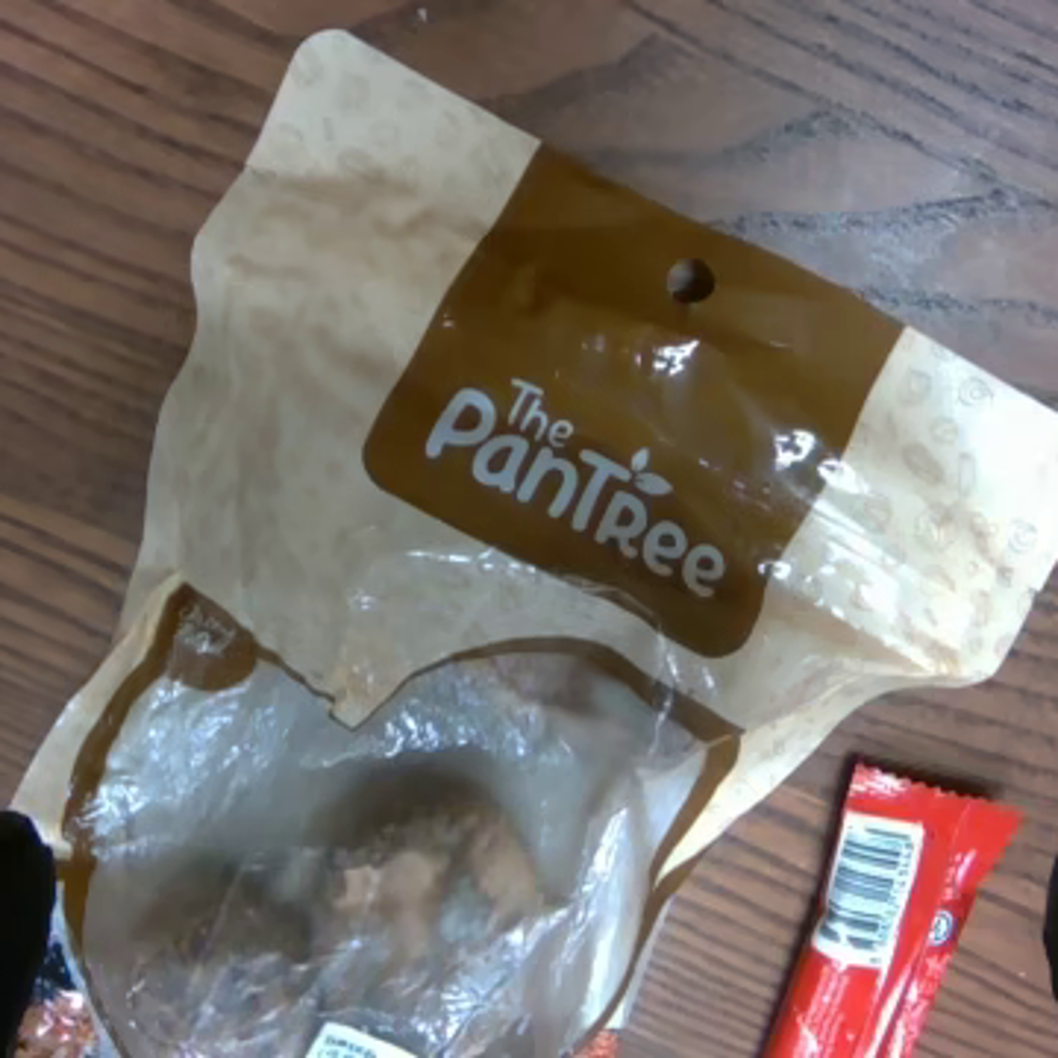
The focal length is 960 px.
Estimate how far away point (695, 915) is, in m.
0.206
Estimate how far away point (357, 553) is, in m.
0.159
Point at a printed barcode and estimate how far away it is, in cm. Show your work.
Position in the image: (877, 853)
Edges: (829, 880), (906, 899)
Size in pixels = √((906 - 829)² + (899 - 880)²) = 79 px
Real size ≈ 1.5 cm
Distance = focal length · real size / size in pixels = 960 · 1.5 / 79 = 18.2 cm
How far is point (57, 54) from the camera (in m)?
0.164
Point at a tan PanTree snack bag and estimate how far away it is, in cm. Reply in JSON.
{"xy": [598, 509], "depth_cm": 15.4}
